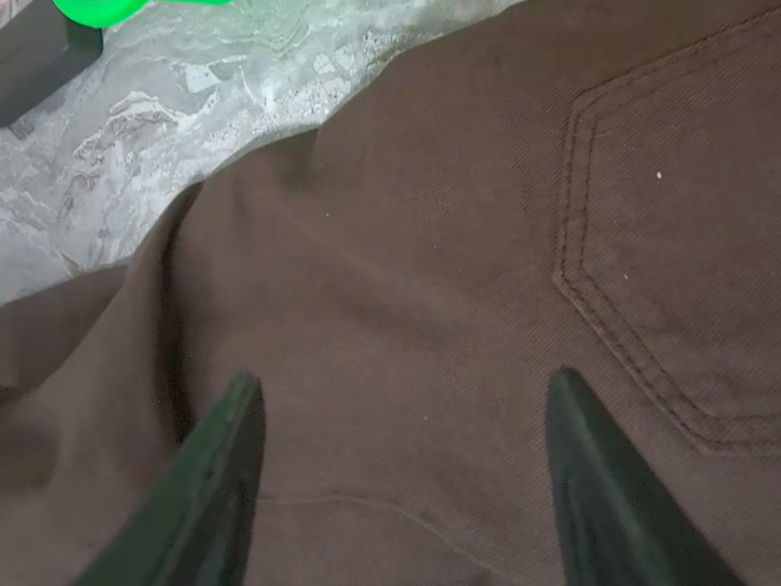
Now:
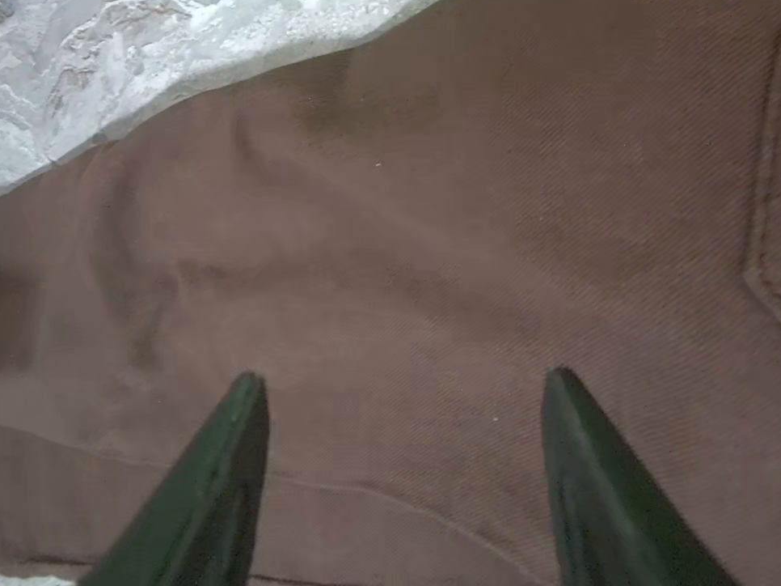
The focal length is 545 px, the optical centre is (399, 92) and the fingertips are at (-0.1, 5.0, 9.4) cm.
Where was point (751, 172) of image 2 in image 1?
[555, 202]
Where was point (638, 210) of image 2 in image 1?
[490, 235]
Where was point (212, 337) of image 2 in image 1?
[215, 378]
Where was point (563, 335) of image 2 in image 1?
[456, 338]
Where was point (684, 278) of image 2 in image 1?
[517, 283]
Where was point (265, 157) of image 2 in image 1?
[256, 215]
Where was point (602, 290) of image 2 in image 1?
[469, 297]
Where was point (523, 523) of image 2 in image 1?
[445, 503]
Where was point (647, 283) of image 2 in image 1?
[495, 289]
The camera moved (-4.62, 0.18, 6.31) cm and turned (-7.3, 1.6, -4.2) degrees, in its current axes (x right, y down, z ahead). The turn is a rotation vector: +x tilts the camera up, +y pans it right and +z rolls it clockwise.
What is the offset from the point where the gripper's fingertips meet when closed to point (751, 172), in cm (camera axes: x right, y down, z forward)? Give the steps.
Same point in image 1: (555, 202)
Lens distortion: small
Corrected for the turn = (555, 202) rotated by (7.3, -1.6, 4.2) degrees = (530, 141)
Disparity in x = 530 − 751 = -221 px
Pixels from centre = 530 − 399 = 131 px
Depth = (focal length × move right − pixels from centre × move ahead) ÷ disparity = (545 × (-4.62) − 131 × 6.31) ÷ (-221) = (-2517.9 − 826.61) ÷ (-221) = -3344.51 ÷ (-221) = 15.1 cm
Right of the camera ≈ 9.8 cm
Down from the camera ≈ 2.1 cm
Offset = (right, down, depth) − fingertips = (9.8, 2.1, 15.1) − (-0.1, 5.0, 9.4) = (9.9, -2.9, 5.7) cm
If I closed now, would that point be between the fingertips? no
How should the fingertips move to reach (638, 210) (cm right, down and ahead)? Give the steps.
Same point in image 1: (490, 235)
Lens distortion: small
Corrected for the turn = (490, 235) rotated by (7.3, -1.6, 4.2) degrees = (464, 168)
Disparity in x = 464 − 638 = -174 px
Pixels from centre = 464 − 399 = 65 px
Depth = (focal length × move right − pixels from centre × move ahead) ÷ disparity = (545 × (-4.62) − 65 × 6.31) ÷ (-174) = (-2517.9 − 410.15) ÷ (-174) = -2928.05 ÷ (-174) = 16.8 cm
Right of the camera ≈ 7.4 cm
Down from the camera ≈ 3.4 cm
Offset = (right, down, depth) − fingertips = (7.4, 3.4, 16.8) − (-0.1, 5.0, 9.4) = (7.5, -1.6, 7.4) cm
If I closed now, would that point be between the fingertips? no
